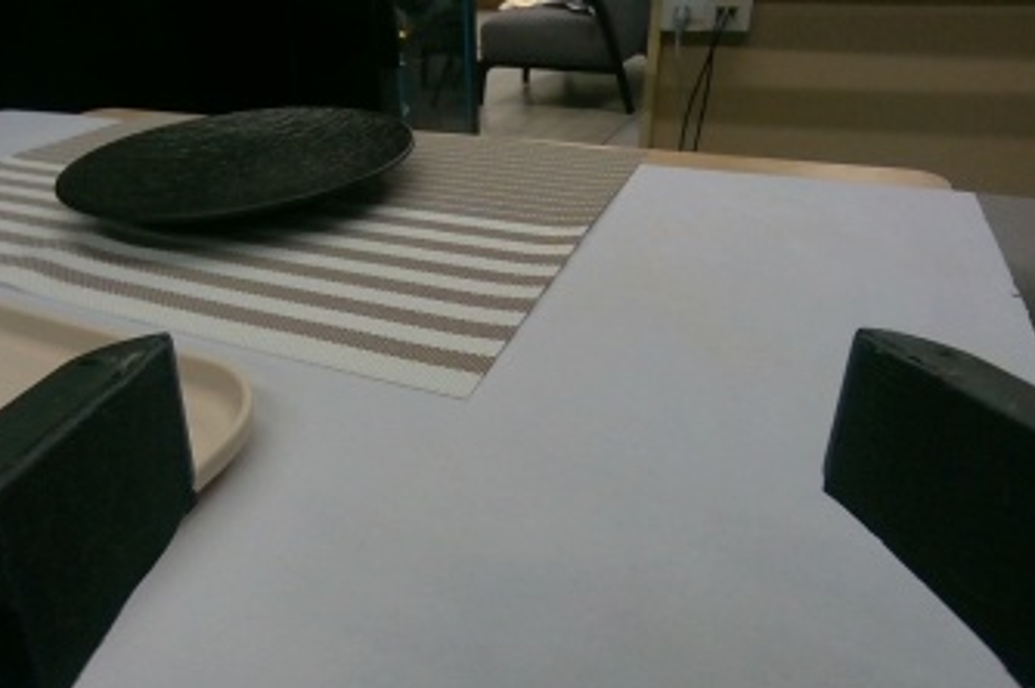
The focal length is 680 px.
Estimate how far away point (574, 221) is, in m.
0.354
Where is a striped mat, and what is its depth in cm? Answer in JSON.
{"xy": [426, 280], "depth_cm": 30.6}
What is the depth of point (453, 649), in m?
0.154
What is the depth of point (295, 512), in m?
0.192
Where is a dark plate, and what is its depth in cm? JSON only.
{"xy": [230, 165], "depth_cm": 43.5}
